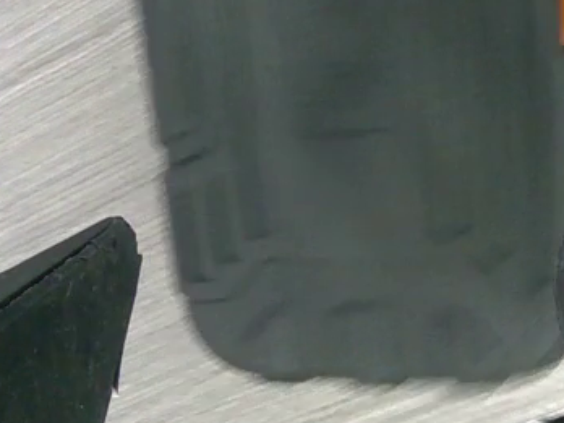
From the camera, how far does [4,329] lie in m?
0.099

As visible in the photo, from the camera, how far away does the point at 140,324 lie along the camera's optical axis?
327 mm

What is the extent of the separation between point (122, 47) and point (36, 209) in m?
0.084

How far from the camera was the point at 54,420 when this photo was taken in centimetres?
11.6

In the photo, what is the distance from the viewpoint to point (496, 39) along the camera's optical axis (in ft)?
0.763

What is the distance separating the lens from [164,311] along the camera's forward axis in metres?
0.323

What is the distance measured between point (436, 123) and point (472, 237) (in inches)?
1.78

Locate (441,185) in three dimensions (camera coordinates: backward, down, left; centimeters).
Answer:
(-25.2, -1.0, -5.9)

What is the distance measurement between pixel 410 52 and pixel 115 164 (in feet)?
0.459

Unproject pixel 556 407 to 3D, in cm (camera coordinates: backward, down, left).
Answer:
(-29.2, 8.3, -11.7)

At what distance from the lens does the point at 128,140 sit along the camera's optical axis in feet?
1.004

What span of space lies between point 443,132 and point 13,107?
0.187m

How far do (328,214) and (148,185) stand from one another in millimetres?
87

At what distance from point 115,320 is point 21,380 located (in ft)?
0.128

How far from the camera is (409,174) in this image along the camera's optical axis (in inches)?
9.97

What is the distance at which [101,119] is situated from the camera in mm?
307

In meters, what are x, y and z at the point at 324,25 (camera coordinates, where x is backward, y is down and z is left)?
(-0.246, -0.067, -0.016)

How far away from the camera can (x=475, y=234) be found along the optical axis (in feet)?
0.840

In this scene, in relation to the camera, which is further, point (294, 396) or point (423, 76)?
point (294, 396)
